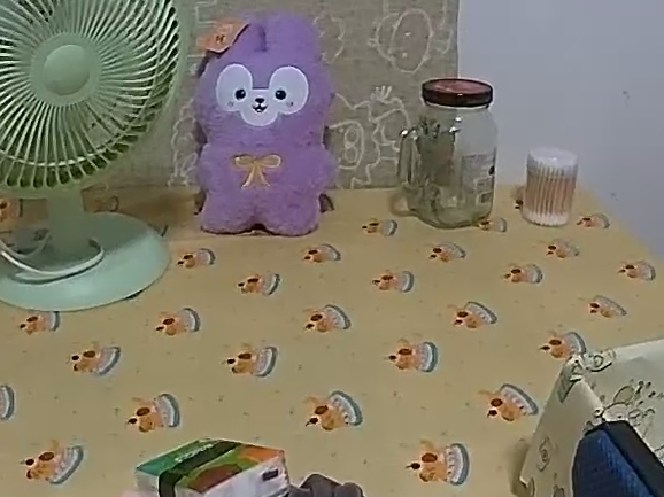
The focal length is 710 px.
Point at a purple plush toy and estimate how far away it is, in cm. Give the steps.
Pixel: (267, 92)
Edge pixels: (263, 15), (267, 230)
Apparent size = sqrt((267 - 263)^2 + (230 - 15)^2) = 215 px
True size ≈ 21.9 cm
Distance = focal length * true size / apparent size = 710 * 21.9 / 215 = 72.3 cm
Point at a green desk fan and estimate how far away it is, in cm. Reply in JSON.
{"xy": [43, 40], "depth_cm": 45.1}
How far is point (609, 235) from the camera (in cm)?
67.0
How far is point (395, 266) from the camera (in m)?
0.63
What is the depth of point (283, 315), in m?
0.56
